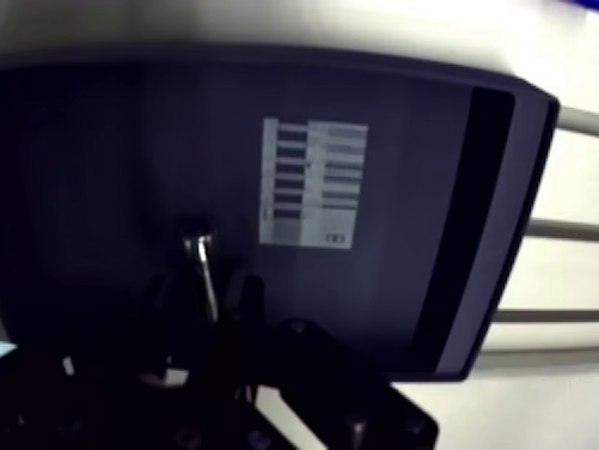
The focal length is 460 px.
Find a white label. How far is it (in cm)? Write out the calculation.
Location: (315, 150)
Endpoints: (260, 180), (359, 187)
Span in pixels = √((359 − 260)² + (187 − 180)²) = 99 px
Real span ≈ 3.6 cm
Depth = focal length × real span / span in pixels = 460 × 3.6 / 99 = 16.7 cm
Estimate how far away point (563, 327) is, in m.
0.210
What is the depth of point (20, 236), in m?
0.174
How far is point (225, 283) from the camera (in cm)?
18.7
